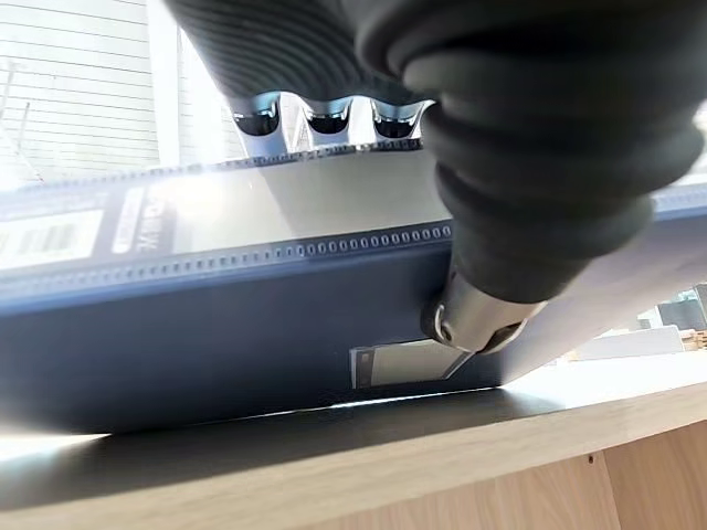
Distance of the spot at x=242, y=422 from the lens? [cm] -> About 19.6 centimetres.
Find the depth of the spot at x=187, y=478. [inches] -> 3.8 inches or so.
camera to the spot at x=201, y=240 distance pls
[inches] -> The camera is 3.5 inches from the spot at x=201, y=240.
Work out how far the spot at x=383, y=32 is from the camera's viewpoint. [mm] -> Roughly 49 millimetres.
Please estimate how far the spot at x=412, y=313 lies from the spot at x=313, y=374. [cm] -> About 6.0 centimetres, straight-line.
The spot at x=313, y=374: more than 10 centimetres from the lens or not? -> Yes
